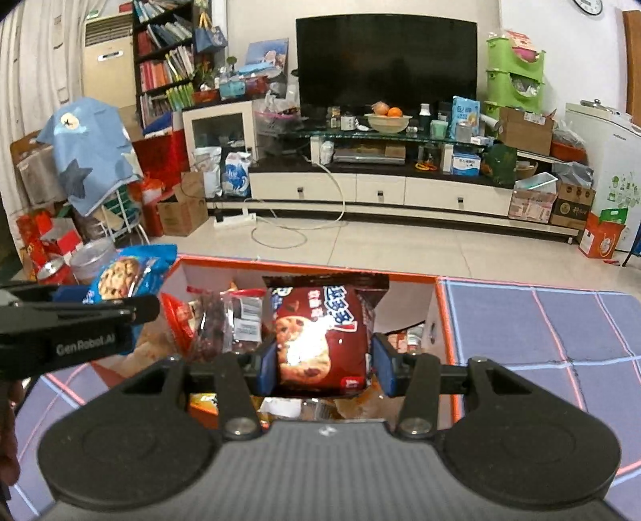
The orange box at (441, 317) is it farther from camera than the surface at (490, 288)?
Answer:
No.
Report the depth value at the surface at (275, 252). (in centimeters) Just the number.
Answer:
129.9
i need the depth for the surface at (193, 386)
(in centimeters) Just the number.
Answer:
8.3
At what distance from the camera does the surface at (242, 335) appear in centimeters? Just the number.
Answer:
24.1
